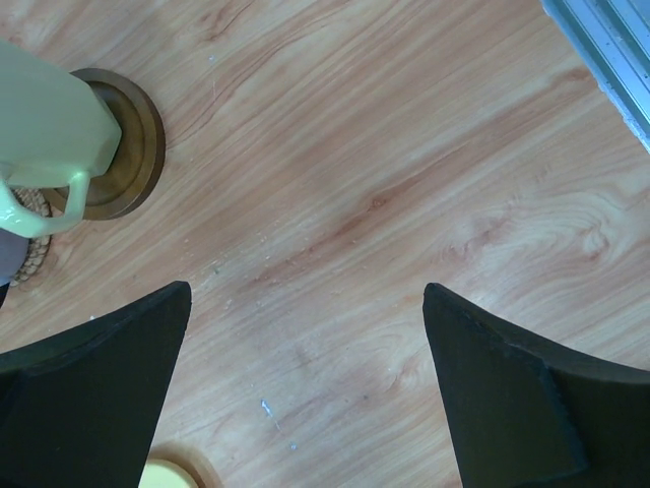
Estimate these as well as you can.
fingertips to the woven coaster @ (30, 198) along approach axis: 14 centimetres
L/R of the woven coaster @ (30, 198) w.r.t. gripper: Left
